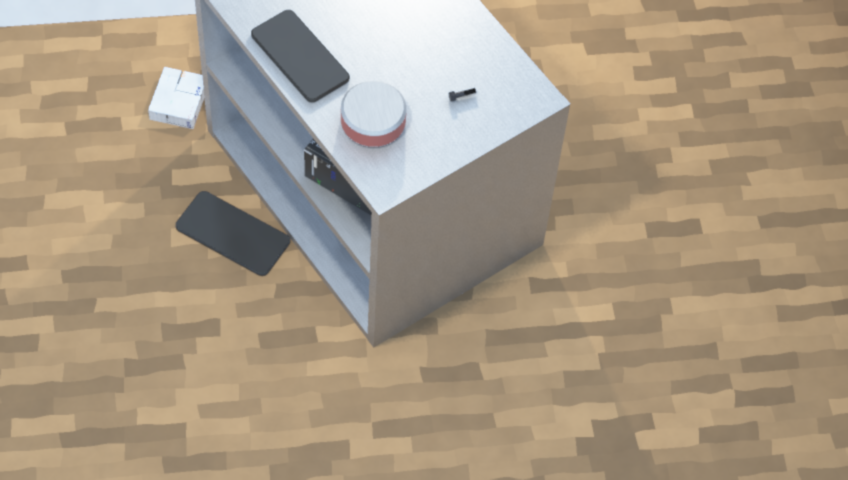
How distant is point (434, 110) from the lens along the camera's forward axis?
251.7 cm

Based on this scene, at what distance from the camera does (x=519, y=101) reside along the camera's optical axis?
253.0 cm

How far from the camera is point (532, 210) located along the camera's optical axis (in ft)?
8.95

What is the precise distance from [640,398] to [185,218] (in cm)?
71.6

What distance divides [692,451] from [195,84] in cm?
93.2

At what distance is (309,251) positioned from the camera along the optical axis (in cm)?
281.3

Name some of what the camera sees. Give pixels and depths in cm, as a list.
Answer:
- can (373,113): 246.9 cm

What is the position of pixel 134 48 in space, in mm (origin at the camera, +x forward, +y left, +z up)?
(2999, 451, 298)

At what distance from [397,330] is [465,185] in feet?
1.06

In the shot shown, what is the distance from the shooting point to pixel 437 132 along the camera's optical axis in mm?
2500

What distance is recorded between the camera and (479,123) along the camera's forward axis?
251.0cm

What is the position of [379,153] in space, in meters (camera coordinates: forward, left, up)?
(2.480, 0.057, 0.111)

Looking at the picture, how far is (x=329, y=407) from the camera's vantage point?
8.880ft

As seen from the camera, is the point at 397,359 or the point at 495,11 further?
the point at 495,11

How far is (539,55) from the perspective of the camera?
9.924 feet

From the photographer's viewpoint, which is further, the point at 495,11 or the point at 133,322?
the point at 495,11

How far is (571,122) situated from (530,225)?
0.872ft

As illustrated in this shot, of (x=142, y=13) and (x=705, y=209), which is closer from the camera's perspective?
(x=705, y=209)
